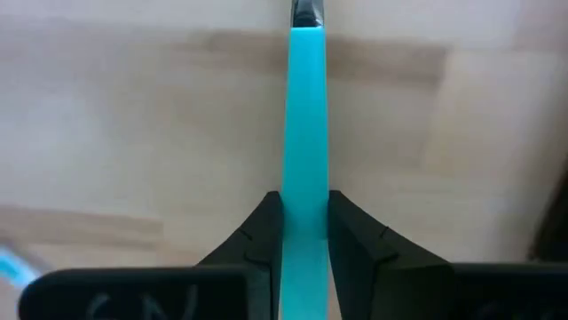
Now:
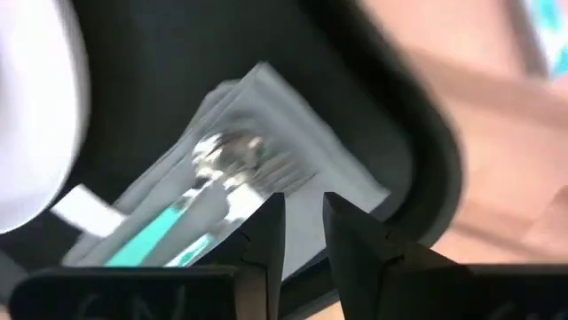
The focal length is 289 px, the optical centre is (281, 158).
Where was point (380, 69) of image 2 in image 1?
out of view
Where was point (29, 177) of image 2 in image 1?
out of view
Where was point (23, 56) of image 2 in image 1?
out of view
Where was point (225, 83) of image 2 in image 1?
out of view
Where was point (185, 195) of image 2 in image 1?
out of view
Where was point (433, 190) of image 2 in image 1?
out of view
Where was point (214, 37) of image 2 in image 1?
out of view
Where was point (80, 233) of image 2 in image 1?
out of view
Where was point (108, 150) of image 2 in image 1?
out of view
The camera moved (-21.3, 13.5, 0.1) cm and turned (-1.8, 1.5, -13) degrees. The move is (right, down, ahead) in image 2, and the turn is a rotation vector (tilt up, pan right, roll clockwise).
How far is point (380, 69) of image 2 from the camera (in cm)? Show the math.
In image 1: out of view, so can't triangulate
Depth ≈ 15.9 cm
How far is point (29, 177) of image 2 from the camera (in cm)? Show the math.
In image 1: out of view, so can't triangulate
Depth ≈ 20.0 cm
